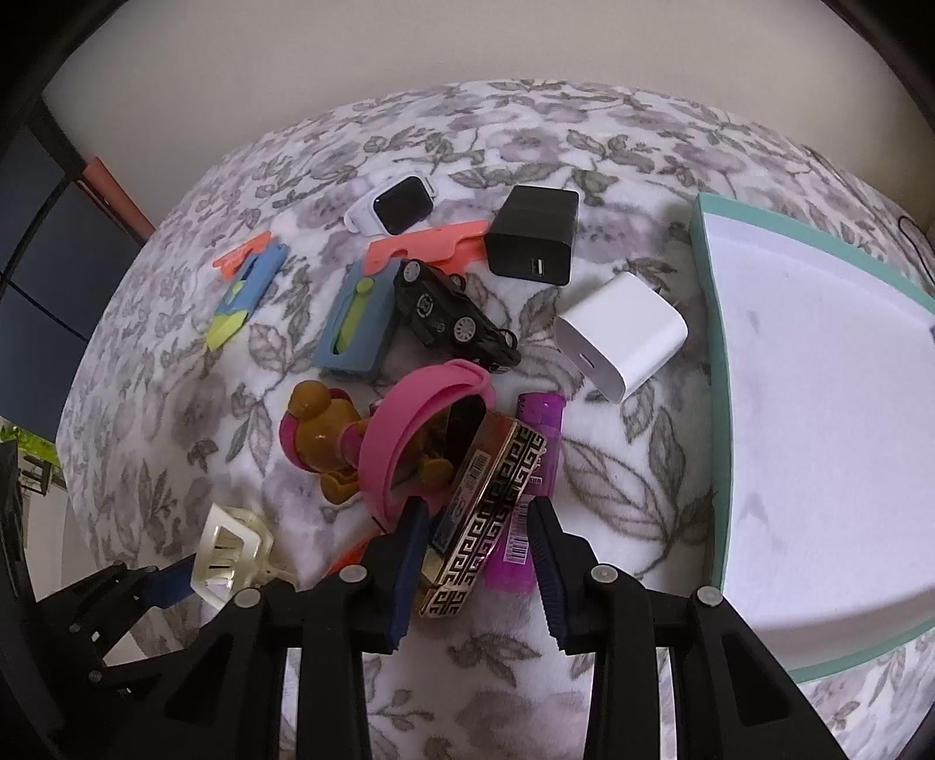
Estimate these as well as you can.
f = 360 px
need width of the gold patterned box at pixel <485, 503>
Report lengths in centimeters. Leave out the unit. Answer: 2.1
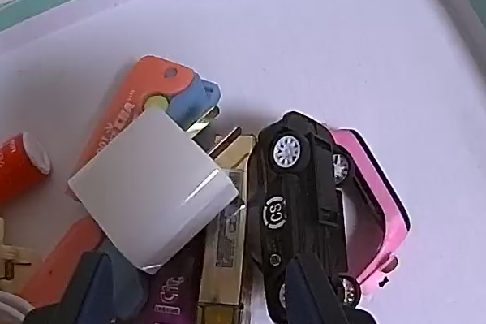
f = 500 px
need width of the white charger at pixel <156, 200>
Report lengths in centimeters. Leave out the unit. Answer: 4.1
